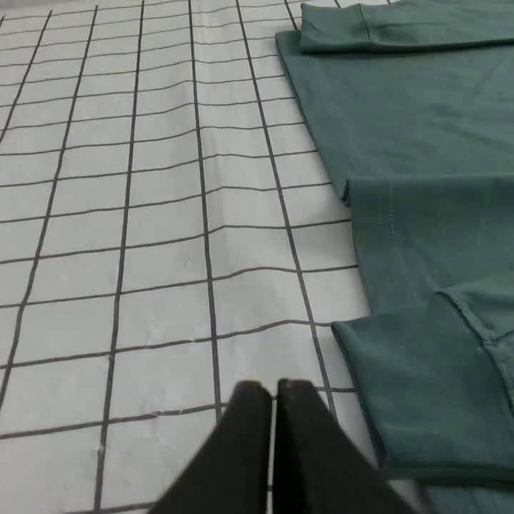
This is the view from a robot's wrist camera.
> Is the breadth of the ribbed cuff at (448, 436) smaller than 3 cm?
no
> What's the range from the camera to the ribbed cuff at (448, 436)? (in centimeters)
25.1 cm
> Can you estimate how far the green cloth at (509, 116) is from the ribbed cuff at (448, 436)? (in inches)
10.5 in
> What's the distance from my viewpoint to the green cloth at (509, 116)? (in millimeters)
436 mm
